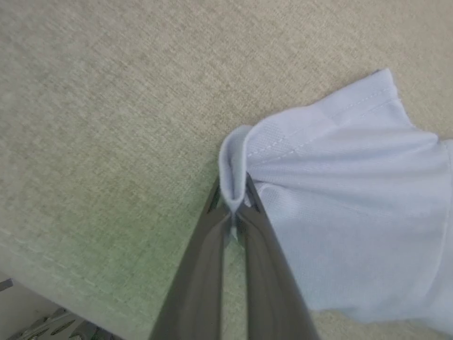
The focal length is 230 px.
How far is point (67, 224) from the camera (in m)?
0.092
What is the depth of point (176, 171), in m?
0.101
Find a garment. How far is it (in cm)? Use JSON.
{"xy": [397, 206], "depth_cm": 11.8}
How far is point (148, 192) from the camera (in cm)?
9.8
